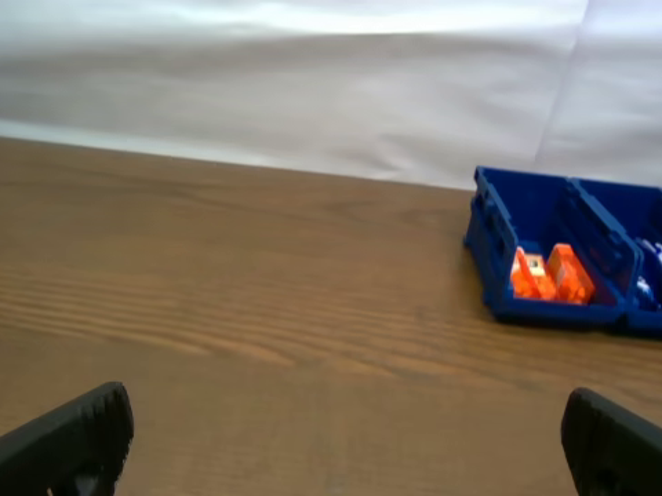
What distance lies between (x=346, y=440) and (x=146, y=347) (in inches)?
6.21

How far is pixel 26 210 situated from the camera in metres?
0.471

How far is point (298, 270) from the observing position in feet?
1.371

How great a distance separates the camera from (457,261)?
1.491ft

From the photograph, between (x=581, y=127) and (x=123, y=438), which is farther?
(x=581, y=127)

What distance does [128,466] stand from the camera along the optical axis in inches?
9.78

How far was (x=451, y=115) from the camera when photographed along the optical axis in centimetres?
54.2

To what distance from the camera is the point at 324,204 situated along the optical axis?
1.763 feet

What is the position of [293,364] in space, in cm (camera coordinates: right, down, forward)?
(-2.7, 8.3, 32.0)

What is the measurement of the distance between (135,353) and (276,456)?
0.130 m

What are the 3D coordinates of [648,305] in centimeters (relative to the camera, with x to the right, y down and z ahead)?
(26.7, 4.8, 36.8)

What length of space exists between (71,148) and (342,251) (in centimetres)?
42.6

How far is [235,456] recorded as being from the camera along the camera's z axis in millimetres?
258

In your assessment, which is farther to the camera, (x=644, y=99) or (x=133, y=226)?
(x=644, y=99)

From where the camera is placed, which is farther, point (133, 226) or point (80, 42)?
point (80, 42)

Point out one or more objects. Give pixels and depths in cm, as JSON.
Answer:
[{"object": "white backdrop", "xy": [319, 83], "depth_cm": 53.8}, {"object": "tray", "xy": [555, 306], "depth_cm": 35.1}]

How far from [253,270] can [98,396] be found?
1.061ft

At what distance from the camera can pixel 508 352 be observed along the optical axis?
1.140 ft
